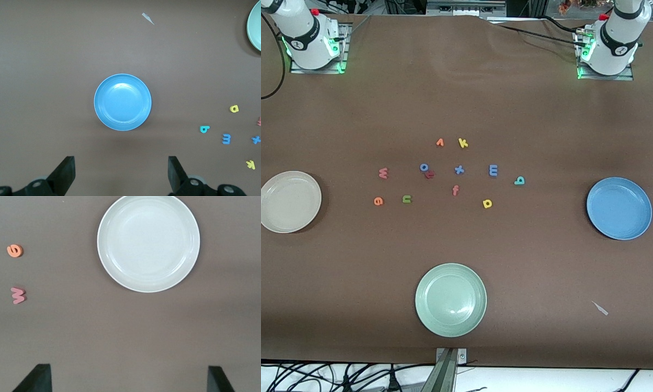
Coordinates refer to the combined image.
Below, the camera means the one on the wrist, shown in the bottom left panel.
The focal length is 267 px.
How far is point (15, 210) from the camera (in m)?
0.514
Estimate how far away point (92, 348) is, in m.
0.591
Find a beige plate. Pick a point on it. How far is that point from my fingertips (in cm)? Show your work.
Where the fingertips would meet: at (131, 371), depth: about 16.4 cm
Beige plate: at (149, 241), depth: about 53.2 cm
Ahead = object depth - fingertip depth = 53.2 - 16.4 = 36.8 cm
Right of the fingertips: about 1.1 cm
Down from the fingertips: about -12.6 cm
Straight-line distance = sqrt(ahead^2 + right^2 + down^2) = sqrt(36.8^2 + 1.1^2 + (-12.6)^2) = 38.9 cm
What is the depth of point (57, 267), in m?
0.544
